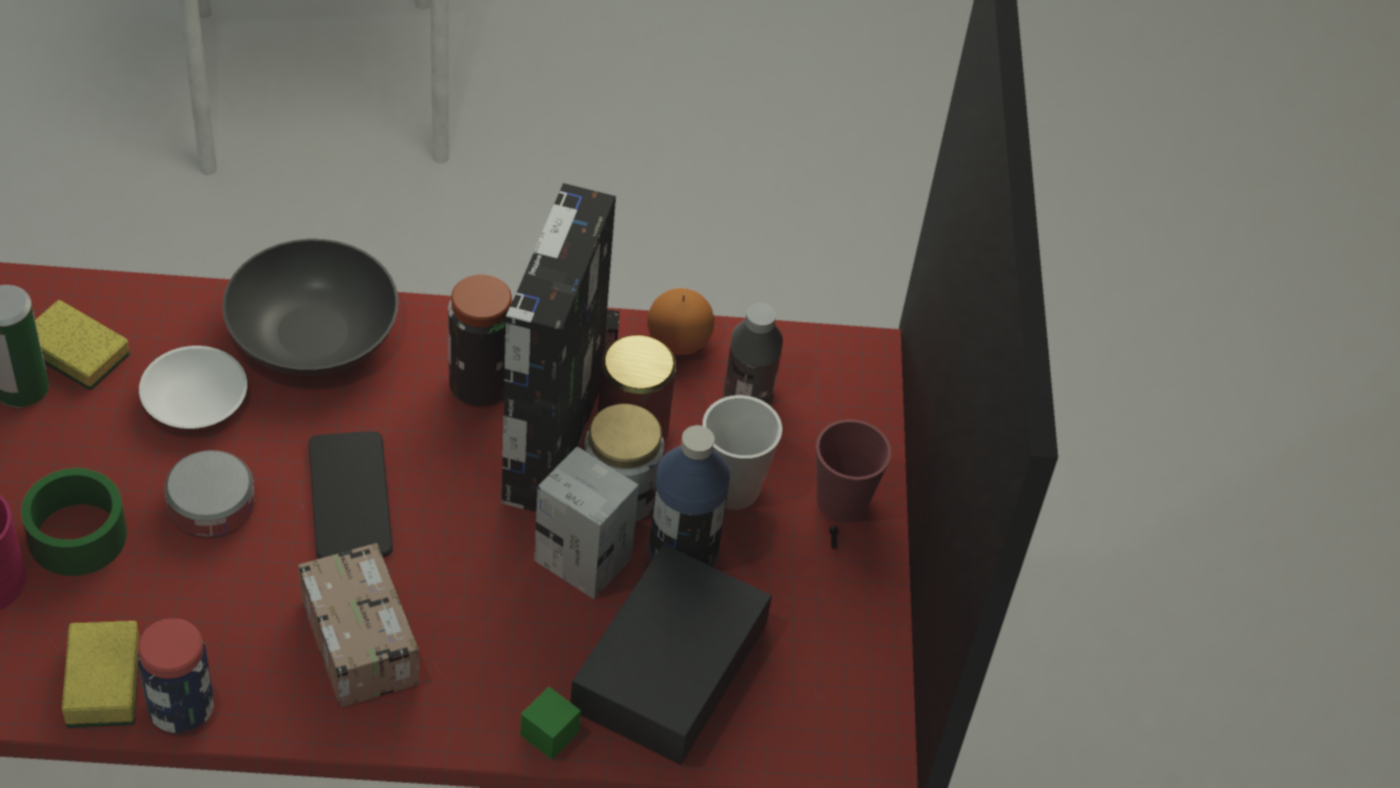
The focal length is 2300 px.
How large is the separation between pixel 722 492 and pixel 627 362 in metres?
0.191

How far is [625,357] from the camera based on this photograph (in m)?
2.278

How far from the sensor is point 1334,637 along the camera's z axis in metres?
3.369

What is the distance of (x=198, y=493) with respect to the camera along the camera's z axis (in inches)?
87.55

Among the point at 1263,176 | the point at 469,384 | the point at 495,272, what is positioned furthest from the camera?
the point at 1263,176

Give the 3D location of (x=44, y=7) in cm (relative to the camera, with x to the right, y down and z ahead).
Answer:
(-113.3, -66.8, 398.1)

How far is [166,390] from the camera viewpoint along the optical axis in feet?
7.669

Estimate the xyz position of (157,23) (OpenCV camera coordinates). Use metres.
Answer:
(-0.937, -0.640, 3.979)

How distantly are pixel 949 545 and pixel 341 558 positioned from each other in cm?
57.0

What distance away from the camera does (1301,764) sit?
127.07 inches

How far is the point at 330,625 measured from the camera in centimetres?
211.1

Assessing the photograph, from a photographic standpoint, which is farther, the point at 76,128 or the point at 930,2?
the point at 930,2

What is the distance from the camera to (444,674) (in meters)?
2.160

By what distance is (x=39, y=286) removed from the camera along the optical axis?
241.6 centimetres

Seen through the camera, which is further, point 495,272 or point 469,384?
point 495,272

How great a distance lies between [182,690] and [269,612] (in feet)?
0.542

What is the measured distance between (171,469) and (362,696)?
31.1cm
